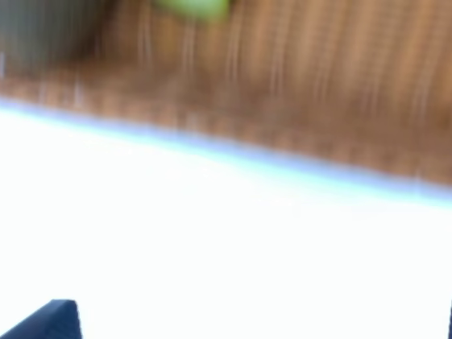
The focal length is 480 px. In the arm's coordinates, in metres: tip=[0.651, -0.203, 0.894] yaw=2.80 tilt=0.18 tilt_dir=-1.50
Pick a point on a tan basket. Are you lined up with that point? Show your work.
Tan basket: pixel (313, 105)
Spot straight below the gripper: (275, 182)
Gap right in the image ≈ 0.021 m
Gap up in the image ≈ 0.047 m
Image right, in the arm's axes = (cos(yaw), sin(yaw)) = (cos(2.80), sin(2.80)) = (-0.942, 0.335)
Image up, in the arm's axes = (-sin(yaw), cos(yaw)) = (-0.335, -0.942)
Move = gap right × image right + gap up × image up = 0.021 × (-0.942, 0.335) + 0.047 × (-0.335, -0.942) = (-0.036, -0.037) m
Target = tip + move = (0.651, -0.203) + (-0.036, -0.037) = (0.615, -0.240) m
Distance to move = √((-0.036)² + (-0.037)²) = 0.052 m
Lined up (within 0.02 m)? 0.052 ≥ 0.02, so no
